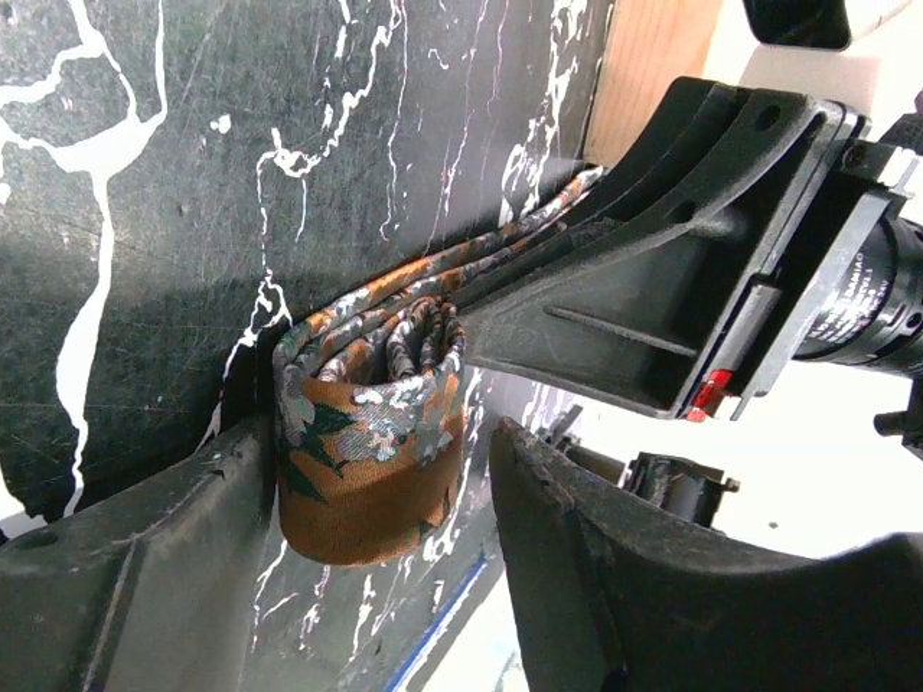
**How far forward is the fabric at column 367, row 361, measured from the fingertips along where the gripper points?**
1.4 centimetres.

